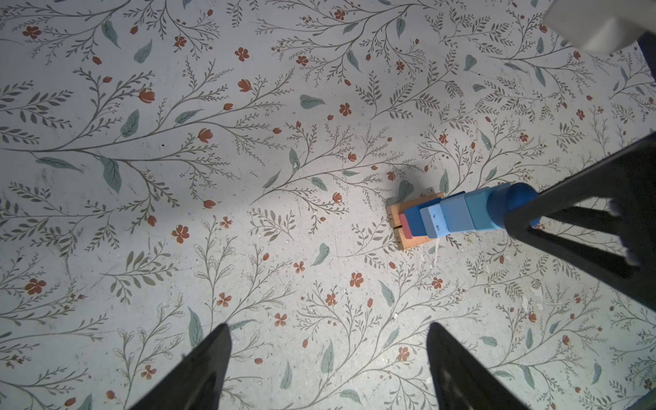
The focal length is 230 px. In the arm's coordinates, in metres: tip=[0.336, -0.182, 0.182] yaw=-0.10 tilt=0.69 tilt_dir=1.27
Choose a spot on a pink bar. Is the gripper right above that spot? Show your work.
Pink bar: at (401, 215)
Going straight down, the gripper lands at: (301, 286)
Gap right in the image ≈ 0.114 m
Gap up in the image ≈ 0.073 m
Image right, in the arm's axes = (cos(yaw), sin(yaw)) = (cos(-0.10), sin(-0.10)) = (0.995, -0.100)
Image up, in the arm's axes = (-sin(yaw), cos(yaw)) = (0.100, 0.995)
Move = gap right × image right + gap up × image up = 0.114 × (0.995, -0.100) + 0.073 × (0.100, 0.995) = (0.121, 0.061) m
New position = tip + move = (0.336, -0.182) + (0.121, 0.061) = (0.457, -0.121) m
Length of the move = √(0.121² + 0.061²) = 0.136 m
Lined up (within 0.02 m)? 0.136 ≥ 0.02, so no
